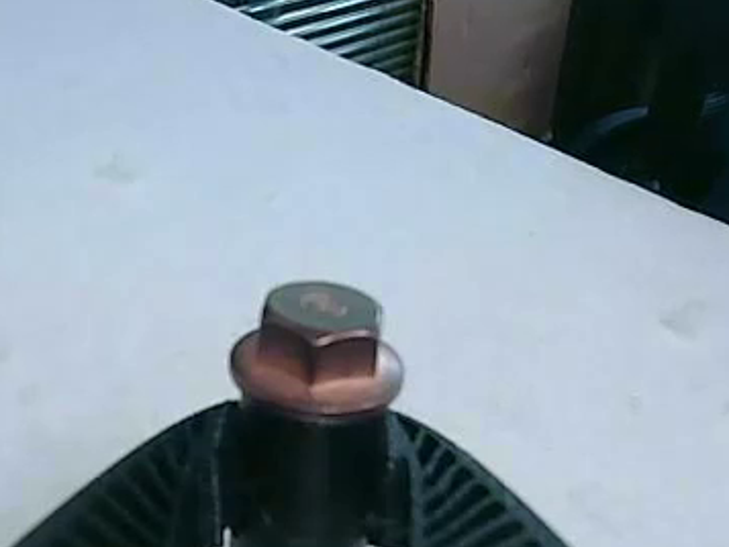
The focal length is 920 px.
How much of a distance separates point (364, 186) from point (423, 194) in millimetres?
29

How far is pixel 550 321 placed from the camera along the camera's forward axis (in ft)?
1.23

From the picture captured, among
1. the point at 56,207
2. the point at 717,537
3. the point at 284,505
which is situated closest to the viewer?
the point at 284,505

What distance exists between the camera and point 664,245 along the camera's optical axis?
1.465ft

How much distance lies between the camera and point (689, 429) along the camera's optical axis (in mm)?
334

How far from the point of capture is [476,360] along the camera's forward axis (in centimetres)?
34.7

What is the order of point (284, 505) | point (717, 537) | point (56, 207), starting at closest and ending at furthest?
point (284, 505) < point (717, 537) < point (56, 207)

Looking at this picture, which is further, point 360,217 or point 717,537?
point 360,217

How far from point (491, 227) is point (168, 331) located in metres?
0.17

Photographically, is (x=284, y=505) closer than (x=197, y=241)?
Yes

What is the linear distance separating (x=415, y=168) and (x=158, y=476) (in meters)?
0.37

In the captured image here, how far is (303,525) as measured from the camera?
0.395 feet

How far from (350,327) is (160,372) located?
22.6 cm

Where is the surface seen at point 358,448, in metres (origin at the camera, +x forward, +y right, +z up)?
(0.117, -0.001, -0.022)

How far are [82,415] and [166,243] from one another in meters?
0.11

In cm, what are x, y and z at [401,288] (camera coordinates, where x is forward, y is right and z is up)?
(38.0, 1.5, -0.6)

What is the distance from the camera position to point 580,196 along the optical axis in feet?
1.56

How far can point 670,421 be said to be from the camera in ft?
1.10

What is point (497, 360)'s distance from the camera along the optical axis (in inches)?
13.73

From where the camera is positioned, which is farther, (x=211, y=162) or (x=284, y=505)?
(x=211, y=162)

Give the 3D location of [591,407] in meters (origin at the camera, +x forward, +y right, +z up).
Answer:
(0.336, 0.082, -0.048)

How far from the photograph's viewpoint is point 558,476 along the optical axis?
0.996 feet

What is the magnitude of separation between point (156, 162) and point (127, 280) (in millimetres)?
97
